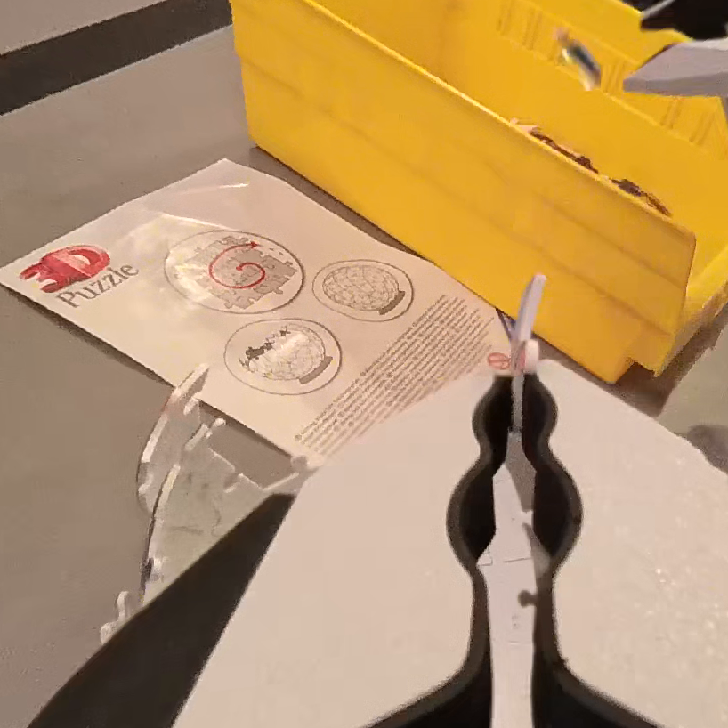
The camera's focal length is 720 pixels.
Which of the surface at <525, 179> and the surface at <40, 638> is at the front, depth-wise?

The surface at <40, 638> is nearer.

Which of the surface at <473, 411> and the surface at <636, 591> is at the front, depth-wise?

The surface at <636, 591> is nearer.

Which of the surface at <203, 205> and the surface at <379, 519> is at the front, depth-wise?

The surface at <379, 519> is nearer.

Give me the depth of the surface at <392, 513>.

Estimated at 91 mm.

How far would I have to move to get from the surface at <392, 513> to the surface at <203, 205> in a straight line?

Best guess: 352 mm.

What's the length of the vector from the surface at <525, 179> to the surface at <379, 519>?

I'd say 266 mm.

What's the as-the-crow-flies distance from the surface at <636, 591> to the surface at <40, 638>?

Best guess: 225 mm.

